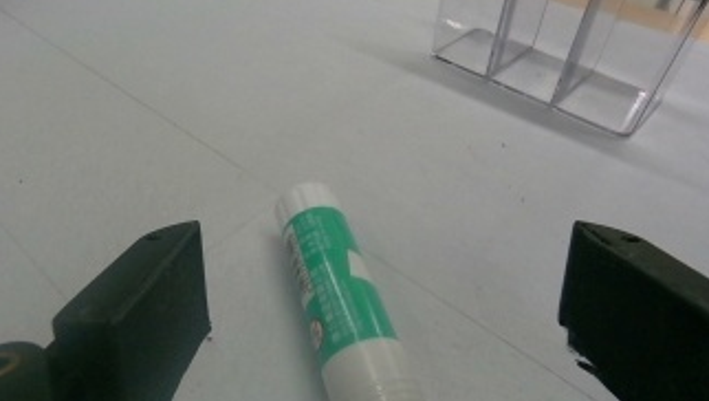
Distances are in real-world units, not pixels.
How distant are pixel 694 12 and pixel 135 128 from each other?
0.875 feet

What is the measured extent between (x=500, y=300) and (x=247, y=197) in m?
0.116

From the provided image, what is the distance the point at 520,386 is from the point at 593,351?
76 mm

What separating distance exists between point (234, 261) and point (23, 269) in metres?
0.083

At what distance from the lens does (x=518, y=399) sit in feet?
0.504

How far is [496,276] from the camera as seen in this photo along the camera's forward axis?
0.619 feet

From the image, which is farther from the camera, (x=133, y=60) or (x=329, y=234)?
(x=133, y=60)

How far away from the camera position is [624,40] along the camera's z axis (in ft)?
0.758

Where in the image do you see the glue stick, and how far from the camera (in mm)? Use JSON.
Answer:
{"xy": [348, 329], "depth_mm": 141}

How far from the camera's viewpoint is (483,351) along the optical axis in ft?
0.543

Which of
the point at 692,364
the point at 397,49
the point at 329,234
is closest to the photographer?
the point at 692,364

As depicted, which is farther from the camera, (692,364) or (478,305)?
(478,305)

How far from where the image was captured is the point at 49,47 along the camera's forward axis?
1.031 feet

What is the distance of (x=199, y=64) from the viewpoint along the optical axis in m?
0.302

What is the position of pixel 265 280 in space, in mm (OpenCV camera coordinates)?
(-34, 31, 183)

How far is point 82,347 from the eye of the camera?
2.41 inches

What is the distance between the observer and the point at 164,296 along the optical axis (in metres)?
0.075

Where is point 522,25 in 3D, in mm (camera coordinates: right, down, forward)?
(89, -93, 260)
